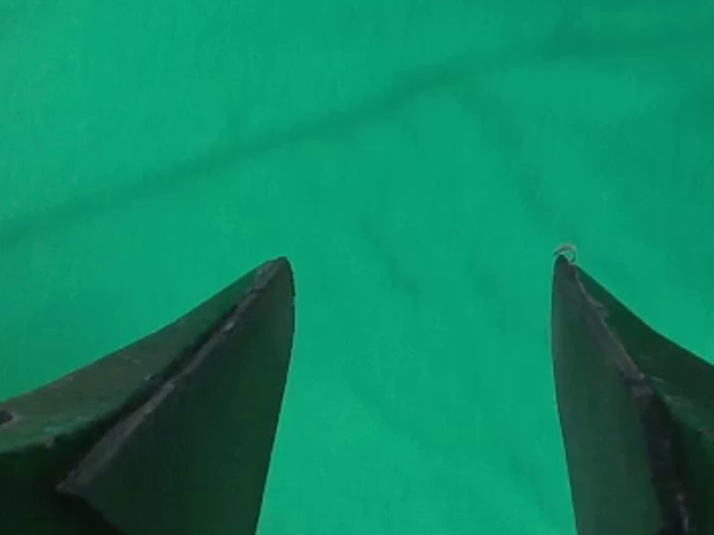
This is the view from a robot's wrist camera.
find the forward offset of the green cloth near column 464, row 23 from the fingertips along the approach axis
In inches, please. 4.4
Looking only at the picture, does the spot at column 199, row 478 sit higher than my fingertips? no
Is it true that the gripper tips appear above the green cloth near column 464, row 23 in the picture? no
